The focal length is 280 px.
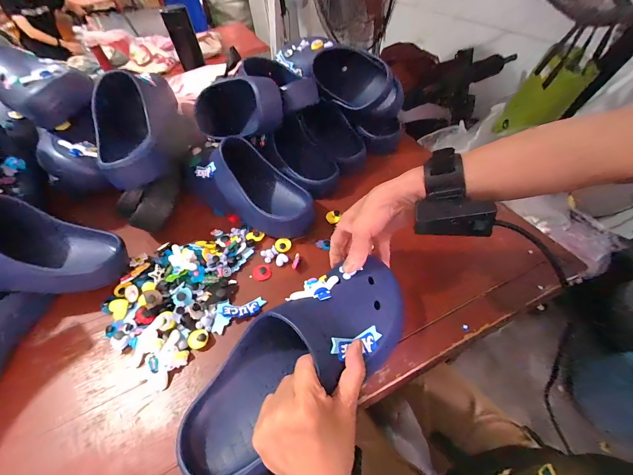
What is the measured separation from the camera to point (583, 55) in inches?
25.94

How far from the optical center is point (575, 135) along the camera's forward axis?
23.4 cm

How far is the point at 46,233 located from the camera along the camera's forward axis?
15.24 inches

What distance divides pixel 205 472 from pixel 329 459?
0.126m

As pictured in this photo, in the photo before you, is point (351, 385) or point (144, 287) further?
point (144, 287)

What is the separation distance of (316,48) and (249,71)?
13.8 centimetres

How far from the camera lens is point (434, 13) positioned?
50.97 inches

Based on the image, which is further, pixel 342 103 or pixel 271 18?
pixel 271 18

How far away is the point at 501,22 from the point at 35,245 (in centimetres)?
140.1

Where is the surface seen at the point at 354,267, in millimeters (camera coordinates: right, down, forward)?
(44, 35, 326)

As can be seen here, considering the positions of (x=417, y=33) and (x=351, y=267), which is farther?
(x=417, y=33)

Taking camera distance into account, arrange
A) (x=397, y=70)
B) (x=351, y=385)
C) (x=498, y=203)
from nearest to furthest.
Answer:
(x=351, y=385), (x=498, y=203), (x=397, y=70)

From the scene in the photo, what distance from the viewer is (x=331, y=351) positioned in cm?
25.6

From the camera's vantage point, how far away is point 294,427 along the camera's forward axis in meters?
0.216

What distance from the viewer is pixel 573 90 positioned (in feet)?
2.113

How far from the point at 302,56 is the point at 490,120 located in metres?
0.607

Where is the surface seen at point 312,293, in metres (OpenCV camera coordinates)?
(-0.004, 0.061, 0.306)

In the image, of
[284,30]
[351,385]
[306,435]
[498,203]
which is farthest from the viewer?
[284,30]

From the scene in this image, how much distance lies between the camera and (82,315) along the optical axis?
38.2 centimetres

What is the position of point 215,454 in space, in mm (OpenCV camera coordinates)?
(-96, 207, 266)

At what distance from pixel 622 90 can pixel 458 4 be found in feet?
2.508

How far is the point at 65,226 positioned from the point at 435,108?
1236 millimetres

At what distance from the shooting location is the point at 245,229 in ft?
1.508
